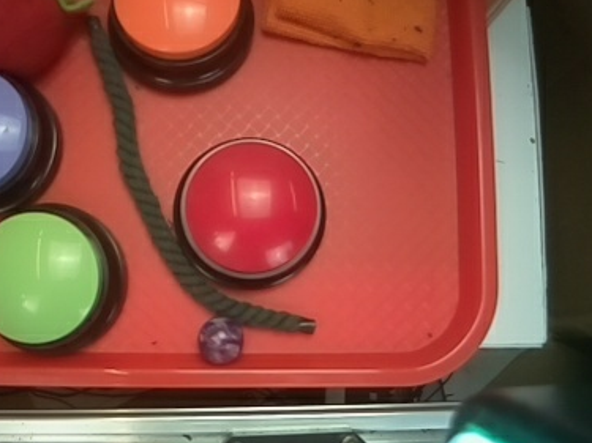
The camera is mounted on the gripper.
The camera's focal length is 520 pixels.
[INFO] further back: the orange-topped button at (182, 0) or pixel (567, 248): pixel (567, 248)
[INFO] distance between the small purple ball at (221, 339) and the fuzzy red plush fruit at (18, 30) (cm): 20.3
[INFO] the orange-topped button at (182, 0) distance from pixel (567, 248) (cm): 27.3
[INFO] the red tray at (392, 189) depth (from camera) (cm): 31.7
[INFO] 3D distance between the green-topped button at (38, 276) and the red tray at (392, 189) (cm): 20.3
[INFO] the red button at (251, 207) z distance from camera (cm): 28.1
